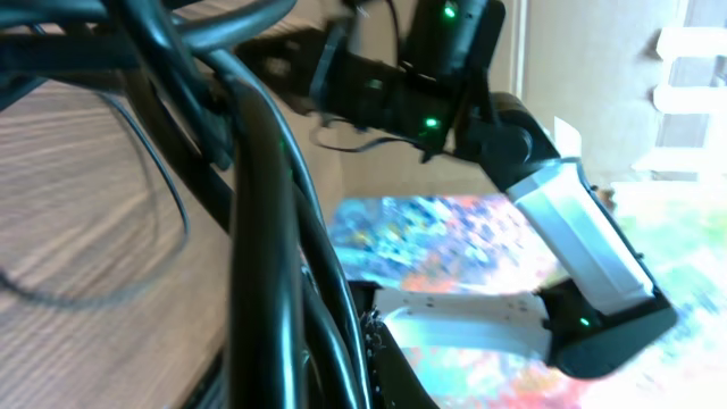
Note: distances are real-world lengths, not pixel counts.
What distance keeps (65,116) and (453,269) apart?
97.5cm

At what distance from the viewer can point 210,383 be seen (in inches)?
15.50

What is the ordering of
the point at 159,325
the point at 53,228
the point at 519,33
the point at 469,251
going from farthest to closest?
the point at 469,251
the point at 519,33
the point at 159,325
the point at 53,228

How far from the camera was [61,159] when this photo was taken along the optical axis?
0.816ft

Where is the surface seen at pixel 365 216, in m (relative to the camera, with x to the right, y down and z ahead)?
(0.000, 0.031, 1.050)

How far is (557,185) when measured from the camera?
12.37 inches

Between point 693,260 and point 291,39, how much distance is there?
1.156 metres

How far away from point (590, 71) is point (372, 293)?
2.413 feet

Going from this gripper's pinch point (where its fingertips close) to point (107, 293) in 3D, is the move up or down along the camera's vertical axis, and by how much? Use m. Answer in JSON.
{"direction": "down", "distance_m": 0.034}

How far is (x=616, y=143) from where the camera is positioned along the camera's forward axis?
2.846ft

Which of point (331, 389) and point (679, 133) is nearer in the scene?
point (331, 389)

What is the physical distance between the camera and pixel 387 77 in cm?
30.3

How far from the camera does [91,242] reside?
26.9cm

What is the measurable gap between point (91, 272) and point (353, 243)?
2.756ft

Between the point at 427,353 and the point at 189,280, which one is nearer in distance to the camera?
the point at 189,280

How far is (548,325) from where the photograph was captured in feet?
1.289

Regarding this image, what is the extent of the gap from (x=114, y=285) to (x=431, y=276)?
90.8 centimetres

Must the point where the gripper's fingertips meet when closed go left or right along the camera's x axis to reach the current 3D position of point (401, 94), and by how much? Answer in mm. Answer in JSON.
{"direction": "right", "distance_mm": 31}

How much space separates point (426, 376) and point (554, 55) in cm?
106.2

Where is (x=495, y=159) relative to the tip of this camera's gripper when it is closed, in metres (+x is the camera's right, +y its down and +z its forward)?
(0.107, -0.071, 0.203)

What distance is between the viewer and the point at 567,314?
1.271ft

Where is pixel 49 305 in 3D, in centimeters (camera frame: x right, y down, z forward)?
(-20.6, 6.5, 23.8)

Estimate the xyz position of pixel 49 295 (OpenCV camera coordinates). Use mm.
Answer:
(-206, 59, 238)

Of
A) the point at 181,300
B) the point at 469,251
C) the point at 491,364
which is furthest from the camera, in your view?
the point at 491,364

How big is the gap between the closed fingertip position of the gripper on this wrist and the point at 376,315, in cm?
33.6

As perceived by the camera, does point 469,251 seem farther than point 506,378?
No

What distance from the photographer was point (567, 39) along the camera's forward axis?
2.610ft
